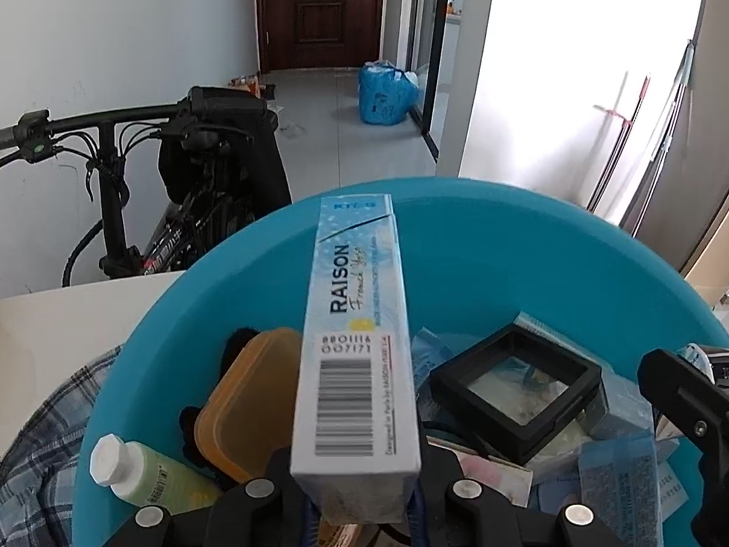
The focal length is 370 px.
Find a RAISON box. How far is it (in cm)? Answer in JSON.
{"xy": [357, 338], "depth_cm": 9.2}
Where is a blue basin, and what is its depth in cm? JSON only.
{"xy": [485, 253], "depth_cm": 22.0}
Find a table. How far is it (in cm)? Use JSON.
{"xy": [63, 314], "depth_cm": 26.2}
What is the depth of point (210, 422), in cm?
11.6
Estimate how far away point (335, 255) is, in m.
0.106
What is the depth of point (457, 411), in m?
0.177
